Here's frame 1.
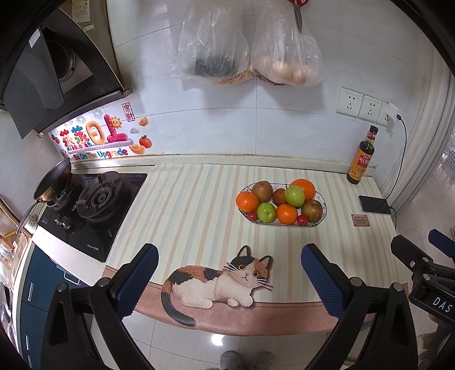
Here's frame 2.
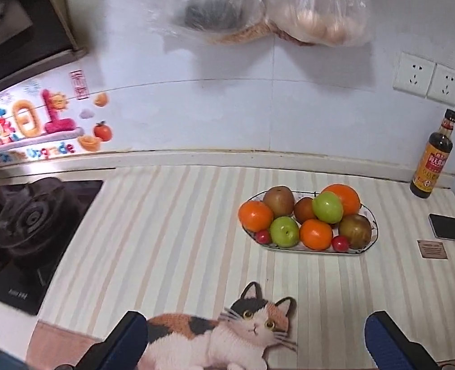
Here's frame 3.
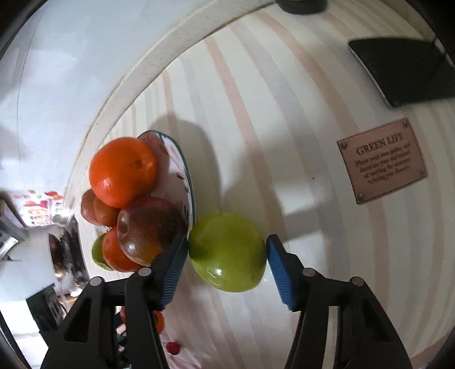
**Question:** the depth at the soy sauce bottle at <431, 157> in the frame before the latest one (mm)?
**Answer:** 525 mm

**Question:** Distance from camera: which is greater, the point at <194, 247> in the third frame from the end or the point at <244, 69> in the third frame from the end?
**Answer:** The point at <194, 247> in the third frame from the end

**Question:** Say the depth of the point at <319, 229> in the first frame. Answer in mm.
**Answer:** 464 mm

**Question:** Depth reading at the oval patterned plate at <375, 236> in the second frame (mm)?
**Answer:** 480 mm

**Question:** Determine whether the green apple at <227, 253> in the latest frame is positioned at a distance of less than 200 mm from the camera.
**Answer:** Yes

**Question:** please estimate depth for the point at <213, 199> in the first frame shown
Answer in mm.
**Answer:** 569 mm

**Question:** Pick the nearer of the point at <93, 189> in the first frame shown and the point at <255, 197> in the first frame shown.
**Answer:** The point at <255, 197> in the first frame shown

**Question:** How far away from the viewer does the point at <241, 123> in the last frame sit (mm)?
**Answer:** 146 mm

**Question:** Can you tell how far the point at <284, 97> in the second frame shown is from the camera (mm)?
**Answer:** 580 mm

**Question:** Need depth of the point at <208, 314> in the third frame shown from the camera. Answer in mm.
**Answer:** 168 mm

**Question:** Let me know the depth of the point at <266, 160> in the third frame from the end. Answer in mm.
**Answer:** 635 mm

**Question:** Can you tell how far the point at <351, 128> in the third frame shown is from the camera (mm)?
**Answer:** 99 mm

